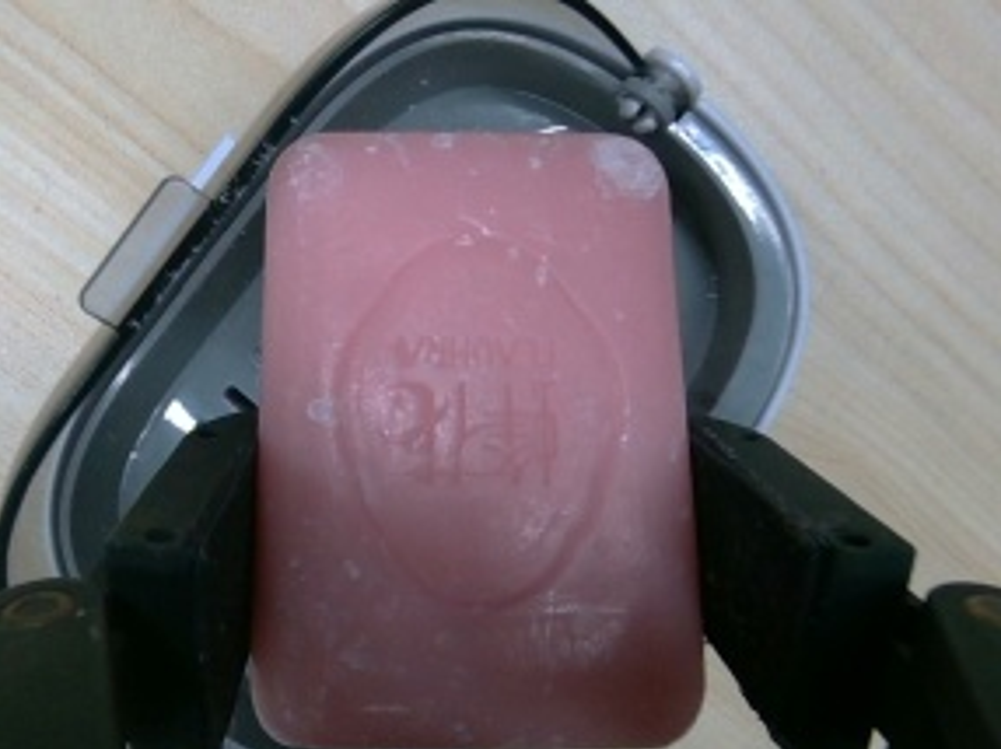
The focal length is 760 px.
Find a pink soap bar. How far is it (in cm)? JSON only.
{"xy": [477, 617], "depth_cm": 8.4}
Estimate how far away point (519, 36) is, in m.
0.113
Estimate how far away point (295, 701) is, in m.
0.085
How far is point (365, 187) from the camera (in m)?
0.087
